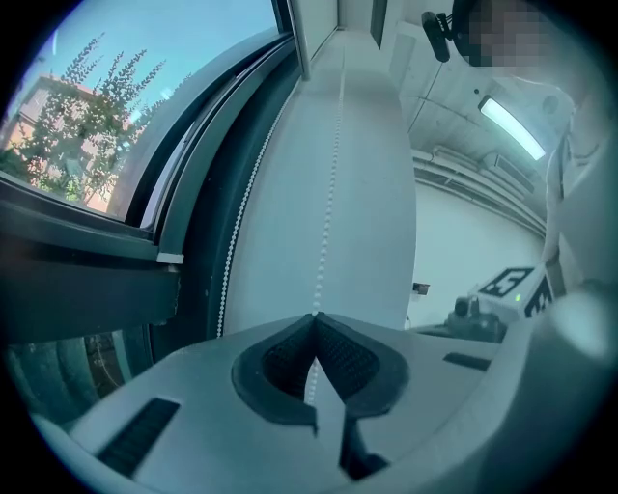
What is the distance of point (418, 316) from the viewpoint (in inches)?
55.72

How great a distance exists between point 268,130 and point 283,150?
0.046 m

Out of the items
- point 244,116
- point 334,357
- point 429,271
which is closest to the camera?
point 334,357

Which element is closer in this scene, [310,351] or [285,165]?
[310,351]

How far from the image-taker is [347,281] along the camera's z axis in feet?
0.532

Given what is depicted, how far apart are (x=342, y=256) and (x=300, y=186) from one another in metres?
0.104

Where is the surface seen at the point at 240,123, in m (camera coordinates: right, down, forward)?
(-0.107, -0.188, 0.172)

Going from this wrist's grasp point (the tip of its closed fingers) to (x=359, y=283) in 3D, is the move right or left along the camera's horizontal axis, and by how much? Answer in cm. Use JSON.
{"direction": "right", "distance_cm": 4.8}

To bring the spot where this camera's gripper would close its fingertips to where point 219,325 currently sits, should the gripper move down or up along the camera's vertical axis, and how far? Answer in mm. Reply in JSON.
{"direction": "down", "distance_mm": 49}

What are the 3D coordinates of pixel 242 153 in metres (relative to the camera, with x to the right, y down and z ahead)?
(-0.092, -0.124, 0.168)

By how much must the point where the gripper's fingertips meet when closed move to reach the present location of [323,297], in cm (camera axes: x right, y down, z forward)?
(0.7, 0.7, 5.3)

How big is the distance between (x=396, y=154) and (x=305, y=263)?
0.202m

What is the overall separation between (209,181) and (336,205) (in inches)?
6.68

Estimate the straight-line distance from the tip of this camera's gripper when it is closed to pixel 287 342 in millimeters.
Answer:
42

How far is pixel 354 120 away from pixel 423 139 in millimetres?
2051

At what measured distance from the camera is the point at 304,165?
0.188m

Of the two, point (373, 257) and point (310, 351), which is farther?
point (373, 257)

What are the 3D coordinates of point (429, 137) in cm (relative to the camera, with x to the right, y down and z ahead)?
(144.4, -132.2, 123.8)

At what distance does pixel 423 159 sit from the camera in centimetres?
126.8

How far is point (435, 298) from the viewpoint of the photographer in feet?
4.671

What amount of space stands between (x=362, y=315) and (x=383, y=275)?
0.175 ft

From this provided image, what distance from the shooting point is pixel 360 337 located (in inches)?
2.76

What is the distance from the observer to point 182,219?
126 millimetres

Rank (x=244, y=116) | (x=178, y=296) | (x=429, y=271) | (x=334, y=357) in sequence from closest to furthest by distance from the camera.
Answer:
(x=334, y=357), (x=178, y=296), (x=244, y=116), (x=429, y=271)

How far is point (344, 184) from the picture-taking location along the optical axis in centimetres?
17.7

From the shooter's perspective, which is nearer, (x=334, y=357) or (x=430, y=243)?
(x=334, y=357)

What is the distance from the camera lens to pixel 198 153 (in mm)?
126
